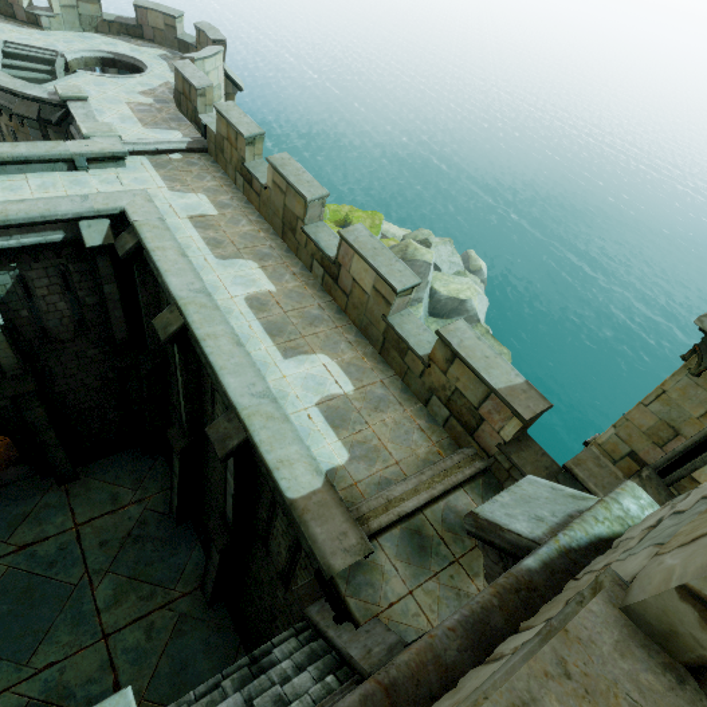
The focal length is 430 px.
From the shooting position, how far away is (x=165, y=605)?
13.7m

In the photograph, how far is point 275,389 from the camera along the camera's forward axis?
8732 mm

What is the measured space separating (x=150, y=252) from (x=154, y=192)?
13.4 ft

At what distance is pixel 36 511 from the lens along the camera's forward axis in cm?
1470

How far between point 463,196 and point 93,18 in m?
65.1

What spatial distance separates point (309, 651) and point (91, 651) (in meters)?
10.5

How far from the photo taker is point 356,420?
870 cm

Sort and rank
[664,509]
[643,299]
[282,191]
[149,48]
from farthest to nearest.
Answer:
[643,299] > [149,48] > [282,191] > [664,509]

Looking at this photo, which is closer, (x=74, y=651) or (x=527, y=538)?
(x=527, y=538)

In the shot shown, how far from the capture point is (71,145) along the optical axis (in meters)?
12.7

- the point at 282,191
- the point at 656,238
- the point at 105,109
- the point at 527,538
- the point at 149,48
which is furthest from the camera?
the point at 656,238

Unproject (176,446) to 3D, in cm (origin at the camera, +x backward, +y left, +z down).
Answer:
(-1221, 524, 274)

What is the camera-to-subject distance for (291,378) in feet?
29.7

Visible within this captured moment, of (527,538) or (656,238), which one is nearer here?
(527,538)

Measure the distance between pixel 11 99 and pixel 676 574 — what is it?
21.5 m

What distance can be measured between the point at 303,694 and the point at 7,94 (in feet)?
67.1

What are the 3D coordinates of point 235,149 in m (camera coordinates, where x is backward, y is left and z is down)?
(-13.63, 3.75, -6.36)

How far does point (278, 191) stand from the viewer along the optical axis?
39.7ft

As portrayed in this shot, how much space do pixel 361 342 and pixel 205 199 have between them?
7196mm

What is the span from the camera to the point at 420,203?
7253 cm

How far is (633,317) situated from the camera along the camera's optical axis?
182 feet

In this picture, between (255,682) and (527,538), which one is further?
(255,682)

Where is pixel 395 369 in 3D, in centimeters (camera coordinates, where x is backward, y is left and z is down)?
(-987, -92, 39)
